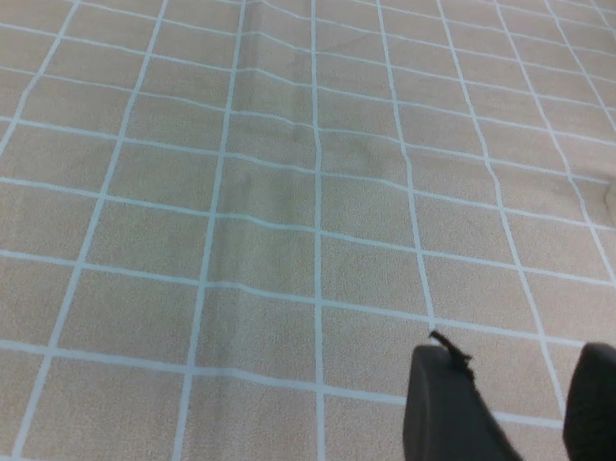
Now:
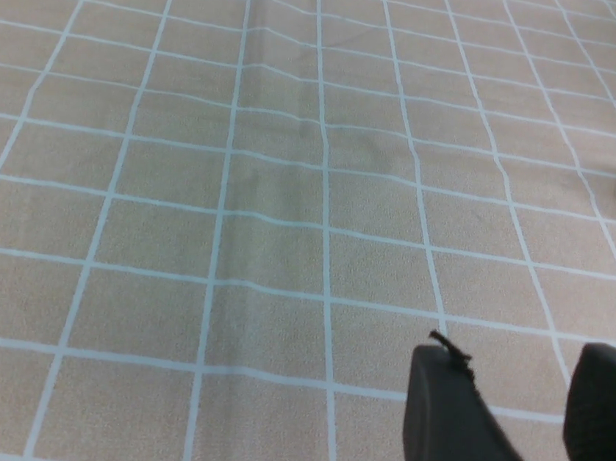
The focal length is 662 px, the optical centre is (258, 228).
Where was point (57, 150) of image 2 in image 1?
[50, 151]
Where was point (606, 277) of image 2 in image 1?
[596, 282]
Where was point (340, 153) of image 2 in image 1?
[333, 157]
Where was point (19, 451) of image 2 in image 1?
[7, 452]
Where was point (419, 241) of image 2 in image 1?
[410, 245]
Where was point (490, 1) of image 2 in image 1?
[483, 8]
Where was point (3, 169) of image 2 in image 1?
out of view
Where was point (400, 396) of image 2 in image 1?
[390, 398]
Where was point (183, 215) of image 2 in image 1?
[175, 217]
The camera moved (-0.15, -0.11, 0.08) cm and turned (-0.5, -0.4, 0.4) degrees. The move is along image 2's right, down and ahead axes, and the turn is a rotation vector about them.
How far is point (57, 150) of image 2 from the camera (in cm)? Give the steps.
In image 1: (50, 151)
Lens distortion: small
Without the rotation = (50, 151) rotated by (0.5, 0.4, -0.4) degrees = (54, 147)
Disparity in x = 54 - 57 = -3 px, too small to triangulate
Estimated depth: about 30.5 cm
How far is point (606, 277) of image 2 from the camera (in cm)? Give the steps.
In image 1: (596, 282)
Lens distortion: small
Without the rotation = (596, 282) rotated by (0.5, 0.4, -0.4) degrees = (602, 274)
Disparity in x = 602 - 606 = -4 px, too small to triangulate
Estimated depth: about 31.5 cm
